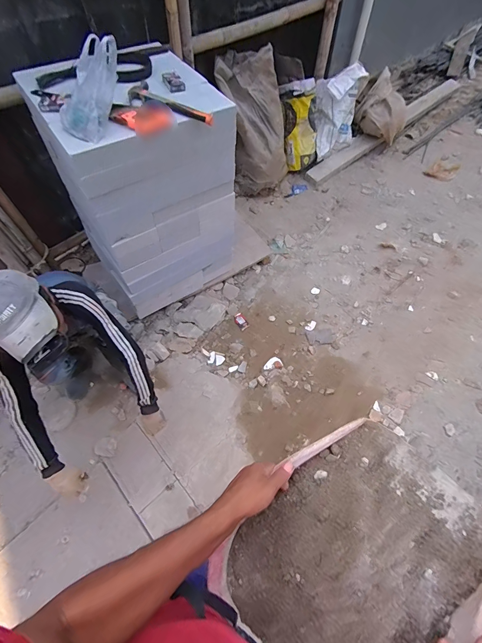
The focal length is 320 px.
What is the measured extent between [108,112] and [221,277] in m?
1.040

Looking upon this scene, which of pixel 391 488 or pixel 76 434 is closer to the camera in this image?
pixel 391 488

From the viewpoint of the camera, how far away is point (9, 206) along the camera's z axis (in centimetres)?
160.6

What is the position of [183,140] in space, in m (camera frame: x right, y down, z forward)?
(-0.212, -0.662, 1.176)

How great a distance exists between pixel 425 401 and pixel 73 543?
1.716 metres

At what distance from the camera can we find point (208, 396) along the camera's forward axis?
1.608m

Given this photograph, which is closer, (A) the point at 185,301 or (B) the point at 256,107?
(A) the point at 185,301

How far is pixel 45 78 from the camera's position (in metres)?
1.238

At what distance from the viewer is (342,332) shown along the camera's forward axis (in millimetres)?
1835

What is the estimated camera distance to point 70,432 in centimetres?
150.1

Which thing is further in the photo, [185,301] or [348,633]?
[185,301]

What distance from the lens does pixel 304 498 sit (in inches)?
21.51

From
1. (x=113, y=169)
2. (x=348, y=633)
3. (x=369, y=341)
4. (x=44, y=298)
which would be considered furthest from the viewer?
(x=369, y=341)

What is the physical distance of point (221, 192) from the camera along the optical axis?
4.832 feet

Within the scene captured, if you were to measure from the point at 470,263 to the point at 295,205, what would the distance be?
123.6 cm

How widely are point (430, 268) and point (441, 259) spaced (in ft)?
0.423

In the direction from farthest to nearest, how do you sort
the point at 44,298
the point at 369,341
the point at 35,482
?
1. the point at 369,341
2. the point at 35,482
3. the point at 44,298

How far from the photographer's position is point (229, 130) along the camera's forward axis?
126.8 centimetres

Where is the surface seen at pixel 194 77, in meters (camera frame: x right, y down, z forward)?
(-0.189, -0.988, 1.299)

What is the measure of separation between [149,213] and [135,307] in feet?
1.717

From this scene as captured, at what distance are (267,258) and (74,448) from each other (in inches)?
59.43

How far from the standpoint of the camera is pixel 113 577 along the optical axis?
0.390 meters

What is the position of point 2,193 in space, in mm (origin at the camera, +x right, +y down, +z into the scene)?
(-1163, -621, 1565)
